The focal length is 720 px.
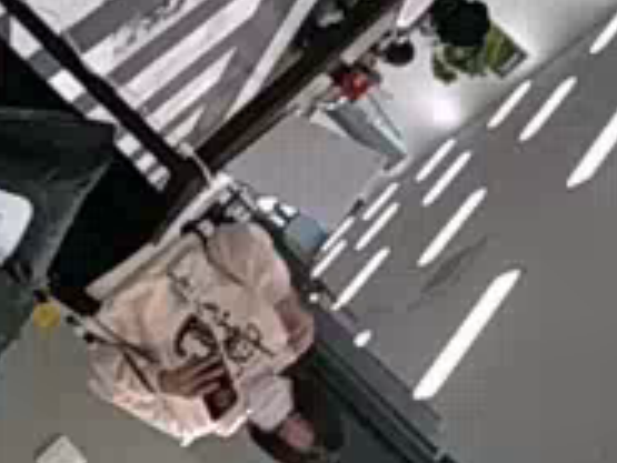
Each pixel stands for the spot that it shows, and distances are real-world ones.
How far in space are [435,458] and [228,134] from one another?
1110 mm

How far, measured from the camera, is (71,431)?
2.313 metres

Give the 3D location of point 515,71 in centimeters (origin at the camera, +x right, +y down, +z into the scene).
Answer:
(243.1, -194.5, 909.9)

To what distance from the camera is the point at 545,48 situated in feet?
29.453

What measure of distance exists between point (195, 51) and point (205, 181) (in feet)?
11.147

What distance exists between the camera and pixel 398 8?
1804 millimetres

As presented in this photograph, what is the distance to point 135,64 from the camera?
12.228 feet

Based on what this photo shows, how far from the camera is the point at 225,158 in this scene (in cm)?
141.3

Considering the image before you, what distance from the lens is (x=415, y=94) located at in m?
9.294

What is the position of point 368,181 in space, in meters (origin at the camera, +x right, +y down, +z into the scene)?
(0.114, -0.103, 1.502)

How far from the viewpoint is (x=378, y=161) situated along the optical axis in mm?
1577

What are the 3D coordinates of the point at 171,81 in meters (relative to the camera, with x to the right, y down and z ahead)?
(-0.906, -0.994, 4.651)

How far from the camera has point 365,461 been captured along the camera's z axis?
2052 mm

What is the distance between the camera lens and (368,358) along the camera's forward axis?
7.123 ft
